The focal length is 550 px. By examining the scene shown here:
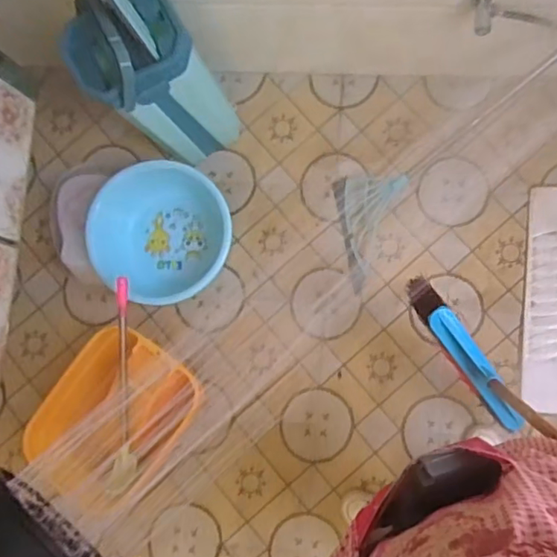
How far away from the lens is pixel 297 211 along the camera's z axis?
1.469 metres

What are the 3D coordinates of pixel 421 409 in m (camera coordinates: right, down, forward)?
(0.351, 0.321, 1.274)

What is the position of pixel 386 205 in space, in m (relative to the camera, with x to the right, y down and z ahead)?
(0.275, -0.174, 1.356)

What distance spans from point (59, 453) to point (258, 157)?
2.780ft

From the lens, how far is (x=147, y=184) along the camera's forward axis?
148.2 cm

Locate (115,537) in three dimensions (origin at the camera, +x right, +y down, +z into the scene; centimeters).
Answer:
(-35.9, 60.4, 133.1)

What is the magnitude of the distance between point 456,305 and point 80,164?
1.063m

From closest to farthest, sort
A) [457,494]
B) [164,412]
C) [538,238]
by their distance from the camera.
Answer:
[457,494]
[538,238]
[164,412]

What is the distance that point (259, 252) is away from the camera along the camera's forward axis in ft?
4.874

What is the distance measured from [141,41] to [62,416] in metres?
0.840

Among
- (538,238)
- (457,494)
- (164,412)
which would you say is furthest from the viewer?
(164,412)

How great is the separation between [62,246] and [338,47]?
84.2 cm

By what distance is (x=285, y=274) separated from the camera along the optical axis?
1454 millimetres

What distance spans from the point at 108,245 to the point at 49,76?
490 millimetres

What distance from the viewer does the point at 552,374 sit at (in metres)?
1.196

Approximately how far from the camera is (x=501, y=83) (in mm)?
1337

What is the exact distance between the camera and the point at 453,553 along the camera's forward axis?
1.114ft

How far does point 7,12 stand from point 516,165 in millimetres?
1228

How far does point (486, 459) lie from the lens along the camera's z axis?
46.5 cm

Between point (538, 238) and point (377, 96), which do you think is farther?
point (377, 96)

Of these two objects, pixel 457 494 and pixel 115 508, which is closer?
pixel 457 494

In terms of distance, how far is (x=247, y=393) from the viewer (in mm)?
1399
